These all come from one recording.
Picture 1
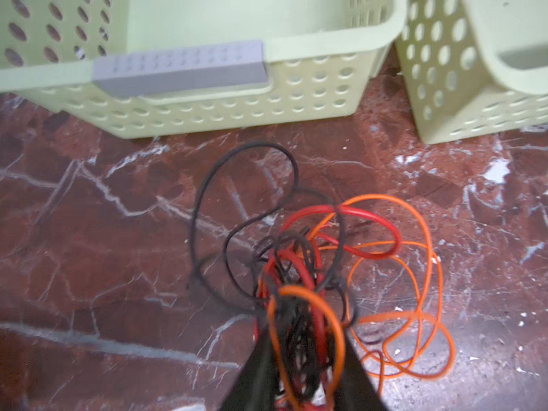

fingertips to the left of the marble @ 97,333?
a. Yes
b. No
b
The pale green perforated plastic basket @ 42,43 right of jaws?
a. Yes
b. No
b
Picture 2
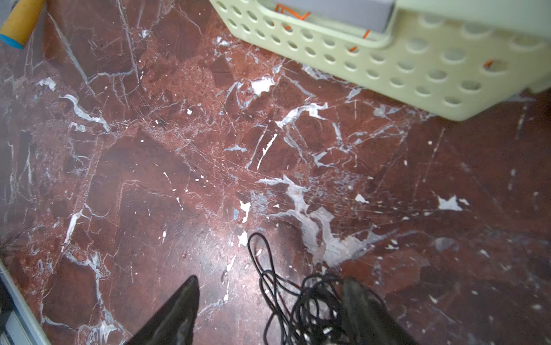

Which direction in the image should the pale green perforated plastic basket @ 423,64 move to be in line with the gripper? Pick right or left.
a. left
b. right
a
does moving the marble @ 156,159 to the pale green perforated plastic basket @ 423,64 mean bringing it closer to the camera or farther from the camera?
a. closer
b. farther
a
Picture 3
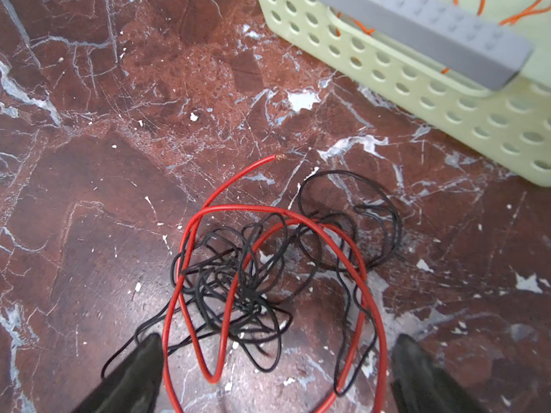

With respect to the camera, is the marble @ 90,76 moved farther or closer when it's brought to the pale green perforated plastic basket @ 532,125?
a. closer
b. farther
a
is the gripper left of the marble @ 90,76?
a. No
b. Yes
a
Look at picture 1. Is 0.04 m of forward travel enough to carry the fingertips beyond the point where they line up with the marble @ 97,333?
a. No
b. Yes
a
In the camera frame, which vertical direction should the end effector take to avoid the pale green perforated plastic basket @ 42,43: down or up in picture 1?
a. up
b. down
b
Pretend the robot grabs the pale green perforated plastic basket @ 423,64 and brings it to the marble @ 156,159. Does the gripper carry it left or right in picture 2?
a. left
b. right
a
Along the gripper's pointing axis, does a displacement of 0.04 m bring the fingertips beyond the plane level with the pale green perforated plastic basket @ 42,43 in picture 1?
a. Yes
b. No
b
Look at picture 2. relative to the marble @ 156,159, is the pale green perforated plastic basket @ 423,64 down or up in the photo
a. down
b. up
b
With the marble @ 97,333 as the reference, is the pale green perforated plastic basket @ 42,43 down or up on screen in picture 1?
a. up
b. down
a
